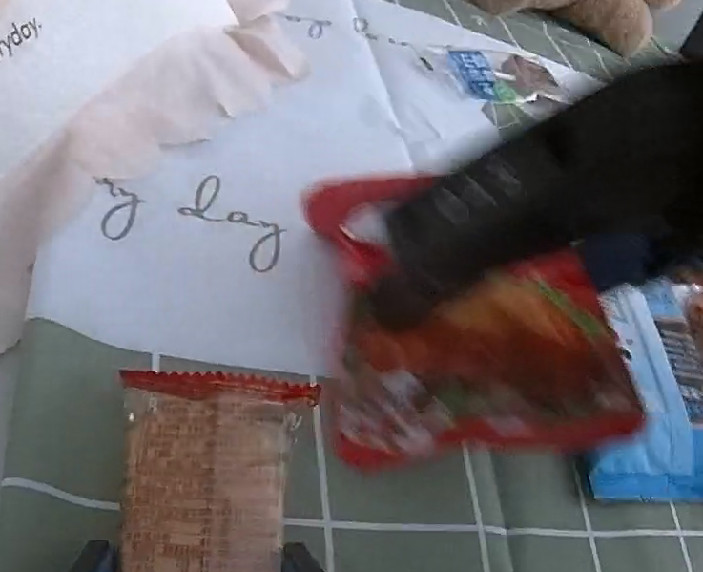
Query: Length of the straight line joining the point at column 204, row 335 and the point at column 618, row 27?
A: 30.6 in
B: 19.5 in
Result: B: 19.5 in
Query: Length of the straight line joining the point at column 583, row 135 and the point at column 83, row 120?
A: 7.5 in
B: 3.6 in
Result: A: 7.5 in
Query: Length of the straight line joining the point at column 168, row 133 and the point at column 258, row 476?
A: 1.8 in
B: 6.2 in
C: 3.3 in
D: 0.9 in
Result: B: 6.2 in
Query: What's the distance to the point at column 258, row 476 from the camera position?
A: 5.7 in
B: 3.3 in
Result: A: 5.7 in
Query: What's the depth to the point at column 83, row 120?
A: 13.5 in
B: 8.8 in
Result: B: 8.8 in
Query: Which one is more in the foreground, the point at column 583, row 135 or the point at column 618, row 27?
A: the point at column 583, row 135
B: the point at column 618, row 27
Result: A: the point at column 583, row 135
